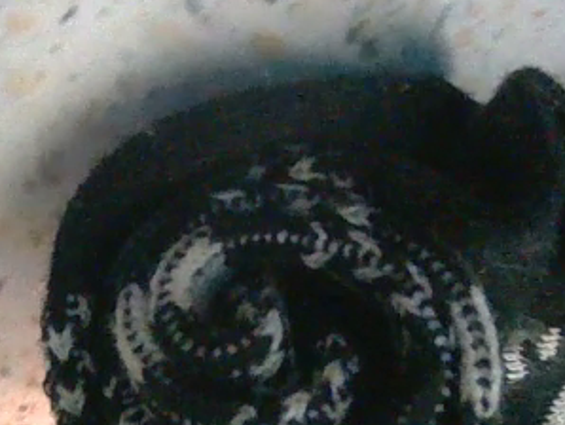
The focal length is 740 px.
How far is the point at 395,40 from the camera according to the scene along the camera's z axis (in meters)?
0.076

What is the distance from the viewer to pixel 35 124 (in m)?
0.071

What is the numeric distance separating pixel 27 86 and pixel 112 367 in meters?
0.027

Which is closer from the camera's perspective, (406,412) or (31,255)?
(406,412)

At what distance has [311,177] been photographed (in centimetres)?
6.6

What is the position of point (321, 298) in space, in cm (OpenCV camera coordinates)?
(0.3, 0.8, 6.7)

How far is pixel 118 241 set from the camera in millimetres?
68

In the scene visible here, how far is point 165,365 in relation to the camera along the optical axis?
0.064 m

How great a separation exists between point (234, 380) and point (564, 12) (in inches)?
2.06

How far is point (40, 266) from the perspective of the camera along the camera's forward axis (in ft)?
0.276

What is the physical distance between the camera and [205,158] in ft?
0.226

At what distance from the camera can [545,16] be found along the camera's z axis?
7.9 cm

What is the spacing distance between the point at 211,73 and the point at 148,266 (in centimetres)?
2.0

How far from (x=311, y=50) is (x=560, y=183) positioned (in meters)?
0.027

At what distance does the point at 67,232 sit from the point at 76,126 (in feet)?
0.037

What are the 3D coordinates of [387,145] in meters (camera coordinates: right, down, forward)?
(0.011, -0.007, 0.075)

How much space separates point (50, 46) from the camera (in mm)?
66

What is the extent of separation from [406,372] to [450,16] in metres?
0.037

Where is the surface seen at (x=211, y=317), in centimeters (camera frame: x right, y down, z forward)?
(-0.6, 0.9, 6.4)
